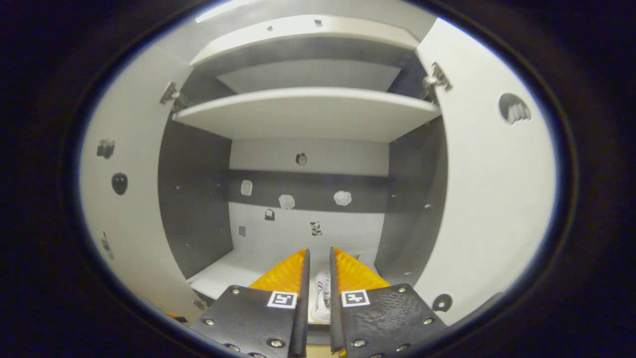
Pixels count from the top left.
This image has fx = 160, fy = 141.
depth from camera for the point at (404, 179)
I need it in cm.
30.9 centimeters
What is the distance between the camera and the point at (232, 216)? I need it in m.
0.469 meters
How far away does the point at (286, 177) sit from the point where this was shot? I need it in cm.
44.3 centimeters
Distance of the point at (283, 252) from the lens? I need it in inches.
18.2 inches
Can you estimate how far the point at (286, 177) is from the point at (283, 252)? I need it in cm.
27.6 centimeters
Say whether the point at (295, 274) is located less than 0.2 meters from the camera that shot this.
yes
